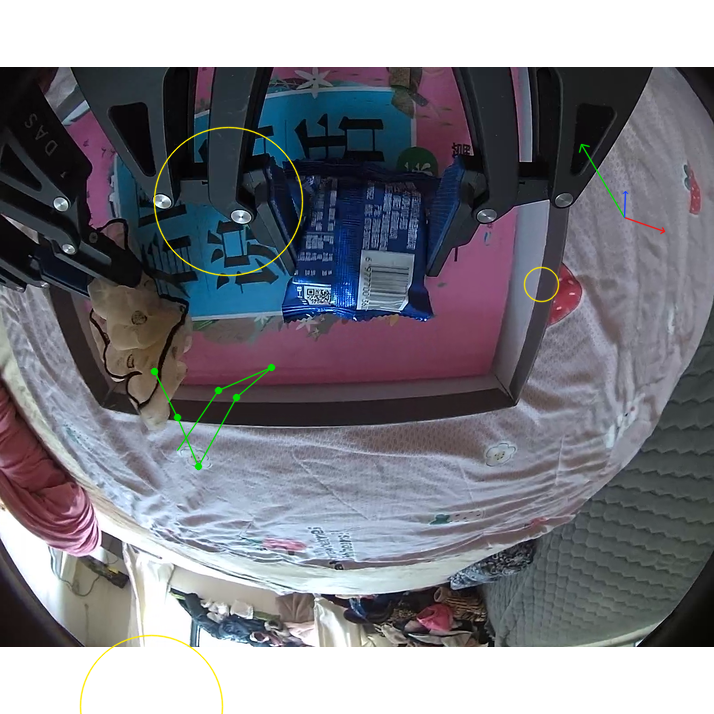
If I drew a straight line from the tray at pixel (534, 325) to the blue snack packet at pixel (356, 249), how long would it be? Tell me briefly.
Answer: Somewhere around 10.3 cm.
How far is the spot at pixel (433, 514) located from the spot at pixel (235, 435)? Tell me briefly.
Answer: Looks like 23.6 cm.
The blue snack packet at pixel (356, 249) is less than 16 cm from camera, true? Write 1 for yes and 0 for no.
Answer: 1
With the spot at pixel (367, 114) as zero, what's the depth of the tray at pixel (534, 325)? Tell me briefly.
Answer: Something like 3.3 cm.
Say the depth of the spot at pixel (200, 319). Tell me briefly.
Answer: 14.1 cm, roughly.
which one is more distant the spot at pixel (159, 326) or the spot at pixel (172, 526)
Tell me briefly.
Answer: The spot at pixel (172, 526) is farther.
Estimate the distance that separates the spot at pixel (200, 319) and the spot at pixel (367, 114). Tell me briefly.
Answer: That's roughly 14.0 cm.
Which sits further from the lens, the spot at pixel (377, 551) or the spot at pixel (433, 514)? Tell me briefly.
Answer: It would be the spot at pixel (377, 551).
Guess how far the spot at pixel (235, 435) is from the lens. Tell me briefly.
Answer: Approximately 18.7 cm.
